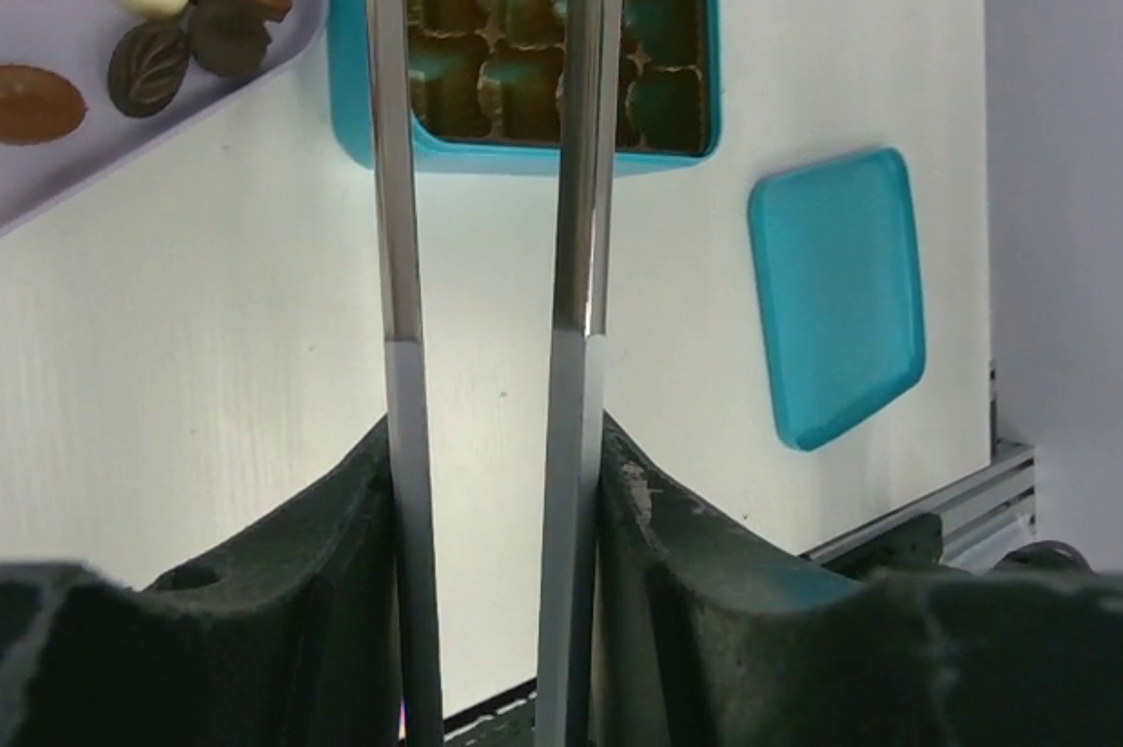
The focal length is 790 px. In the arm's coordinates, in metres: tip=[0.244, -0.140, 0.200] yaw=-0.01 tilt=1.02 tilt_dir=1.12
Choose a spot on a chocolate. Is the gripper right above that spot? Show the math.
Chocolate: at (151, 58)
Spot straight below the gripper: (217, 363)
Gap right in the image ≈ -0.028 m
Gap up in the image ≈ 0.108 m
Image right, in the arm's axes = (cos(yaw), sin(yaw)) = (cos(-0.01), sin(-0.01)) = (1.000, -0.010)
Image up, in the arm's axes = (-sin(yaw), cos(yaw)) = (0.010, 1.000)
Move = gap right · image right + gap up · image up = -0.028 · (1.000, -0.010) + 0.108 · (0.010, 1.000) = (-0.027, 0.108) m
Goal = tip + move = (0.244, -0.140) + (-0.027, 0.108) = (0.217, -0.032) m
Length of the move = √((-0.027)² + 0.108²) = 0.111 m
Lined up (within 0.02 m)? 0.111 ≥ 0.02, so no
